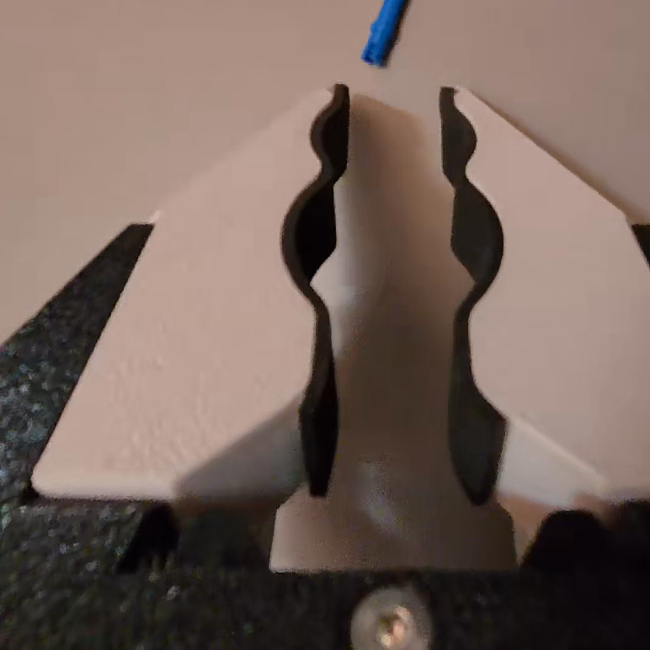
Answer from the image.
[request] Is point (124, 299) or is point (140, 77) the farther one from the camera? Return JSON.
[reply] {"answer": "point (140, 77)"}
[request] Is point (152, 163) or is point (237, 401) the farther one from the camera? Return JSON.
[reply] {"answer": "point (152, 163)"}
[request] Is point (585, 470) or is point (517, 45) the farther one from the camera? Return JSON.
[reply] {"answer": "point (517, 45)"}
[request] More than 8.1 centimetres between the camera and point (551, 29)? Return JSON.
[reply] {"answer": true}
